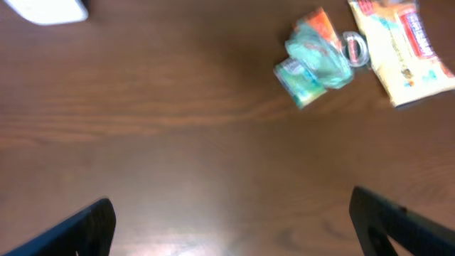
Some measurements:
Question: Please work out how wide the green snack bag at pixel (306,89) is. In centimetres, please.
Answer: 4.6 cm

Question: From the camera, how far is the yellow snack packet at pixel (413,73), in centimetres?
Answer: 37.0 cm

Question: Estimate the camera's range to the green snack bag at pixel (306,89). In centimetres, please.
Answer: 38.5 cm

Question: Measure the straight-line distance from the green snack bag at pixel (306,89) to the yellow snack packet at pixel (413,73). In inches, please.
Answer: 6.8 in

